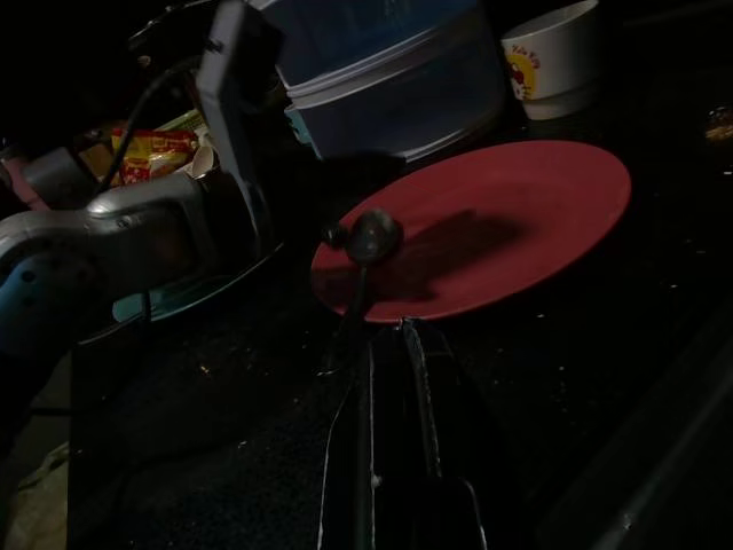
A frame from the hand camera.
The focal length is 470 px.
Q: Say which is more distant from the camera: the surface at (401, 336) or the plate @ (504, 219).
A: the plate @ (504, 219)
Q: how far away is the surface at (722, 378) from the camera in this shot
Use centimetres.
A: around 19.2 cm
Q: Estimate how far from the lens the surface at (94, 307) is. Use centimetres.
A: around 25.4 cm
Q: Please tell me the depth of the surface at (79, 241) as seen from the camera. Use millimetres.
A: around 240 mm
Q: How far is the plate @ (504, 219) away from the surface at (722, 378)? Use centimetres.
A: around 16.0 cm
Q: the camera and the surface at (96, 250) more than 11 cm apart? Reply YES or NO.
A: YES
